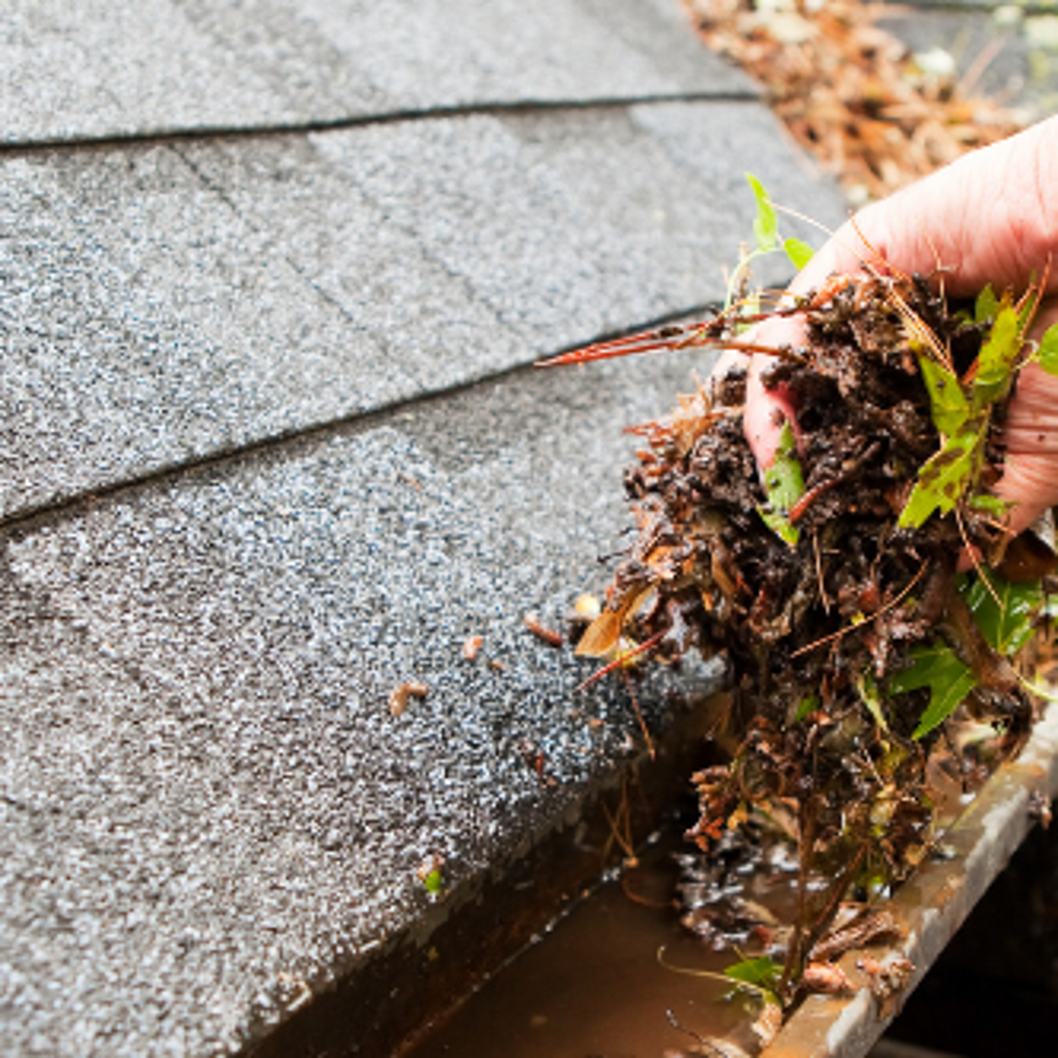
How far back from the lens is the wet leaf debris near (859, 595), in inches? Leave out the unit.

19.1

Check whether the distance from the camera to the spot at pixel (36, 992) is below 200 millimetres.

Nope.

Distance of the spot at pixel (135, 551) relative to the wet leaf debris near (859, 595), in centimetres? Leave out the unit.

18.1

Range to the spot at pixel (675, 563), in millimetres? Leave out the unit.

513

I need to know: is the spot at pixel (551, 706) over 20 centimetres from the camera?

Yep.

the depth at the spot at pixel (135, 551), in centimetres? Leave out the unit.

47.4

